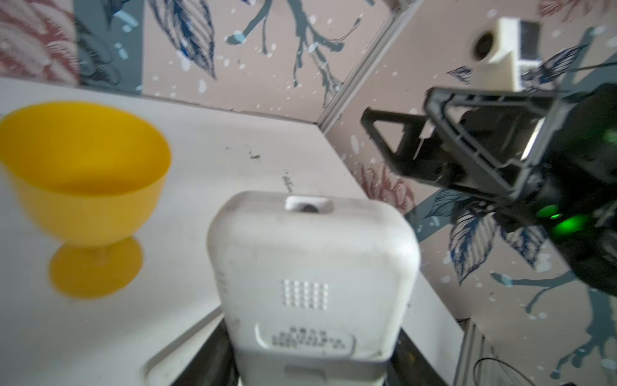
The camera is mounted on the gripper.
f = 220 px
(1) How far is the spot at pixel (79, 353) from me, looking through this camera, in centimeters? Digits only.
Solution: 19.4
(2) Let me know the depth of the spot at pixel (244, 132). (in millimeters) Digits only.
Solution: 524
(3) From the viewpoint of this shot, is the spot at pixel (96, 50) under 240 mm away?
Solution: nope
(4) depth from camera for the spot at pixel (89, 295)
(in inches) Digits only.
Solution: 8.6
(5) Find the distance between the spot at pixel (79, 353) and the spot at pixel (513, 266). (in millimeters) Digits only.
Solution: 771
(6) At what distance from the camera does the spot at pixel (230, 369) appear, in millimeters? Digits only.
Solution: 70
